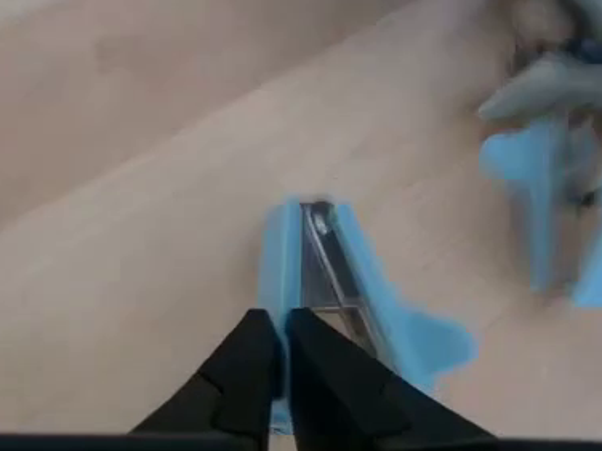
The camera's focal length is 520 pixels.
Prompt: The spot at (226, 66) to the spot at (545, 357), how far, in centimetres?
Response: Approximately 12.6cm

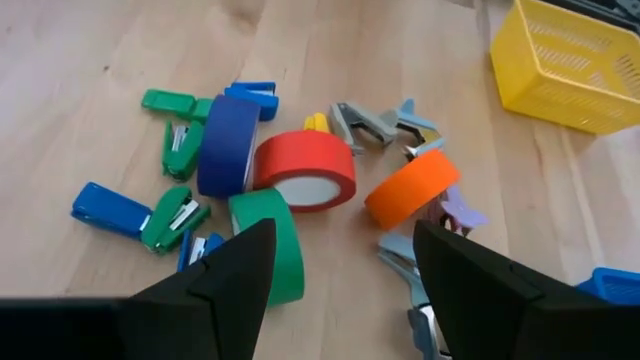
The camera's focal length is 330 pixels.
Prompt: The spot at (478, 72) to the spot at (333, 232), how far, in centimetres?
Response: Approximately 24.7cm

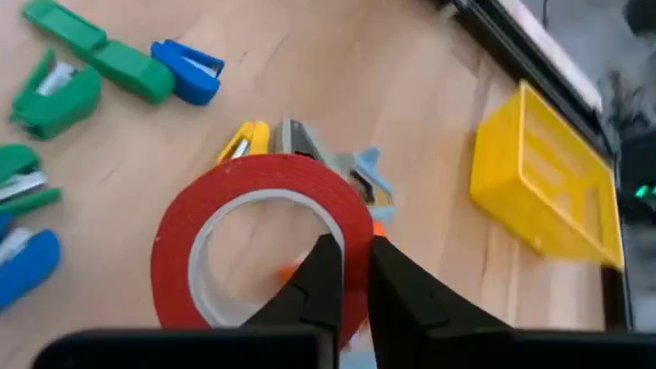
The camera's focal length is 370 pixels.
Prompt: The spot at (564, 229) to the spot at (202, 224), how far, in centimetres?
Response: Approximately 31.6cm

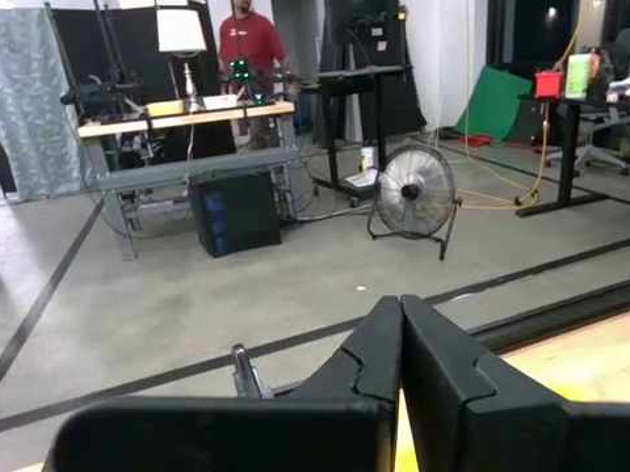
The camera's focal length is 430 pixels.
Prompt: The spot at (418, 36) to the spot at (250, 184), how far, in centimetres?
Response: Approximately 308.1cm

